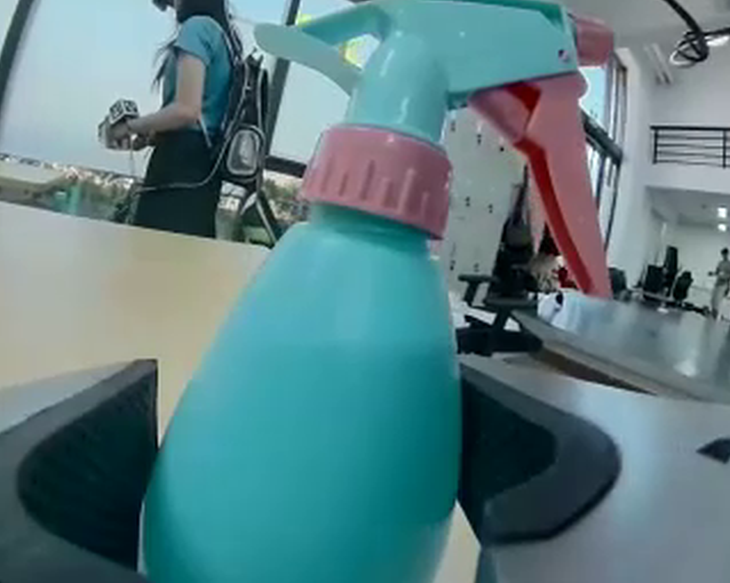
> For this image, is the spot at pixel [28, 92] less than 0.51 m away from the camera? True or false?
false
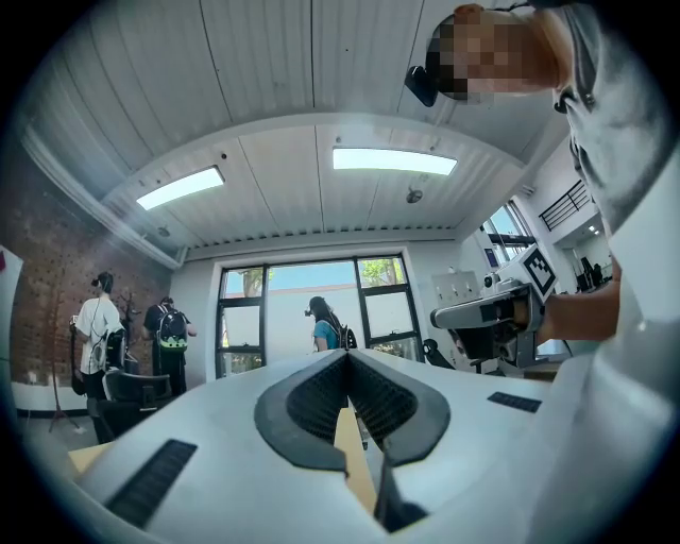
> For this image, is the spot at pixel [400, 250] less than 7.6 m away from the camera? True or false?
true
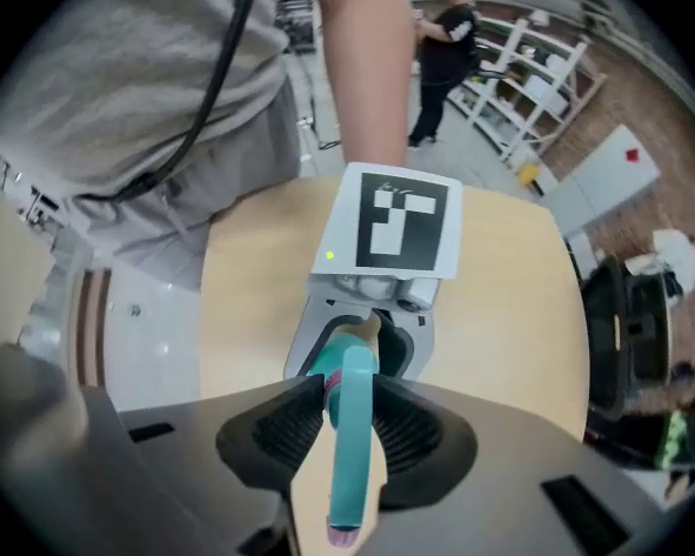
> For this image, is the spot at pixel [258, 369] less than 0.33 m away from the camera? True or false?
true
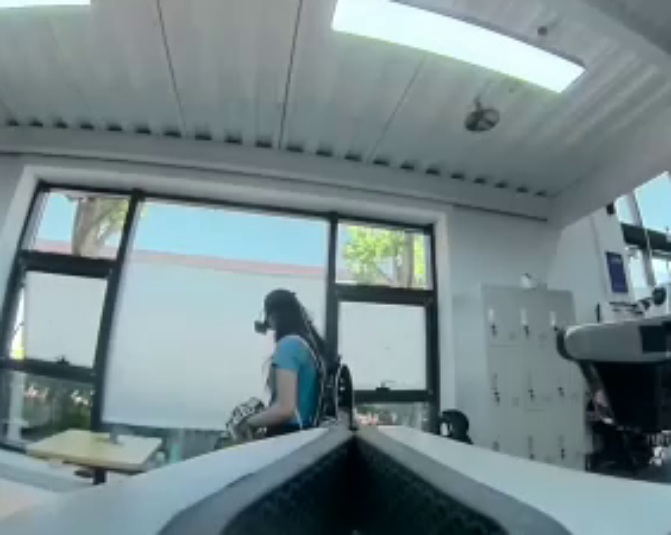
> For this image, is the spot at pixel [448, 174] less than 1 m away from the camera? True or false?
false
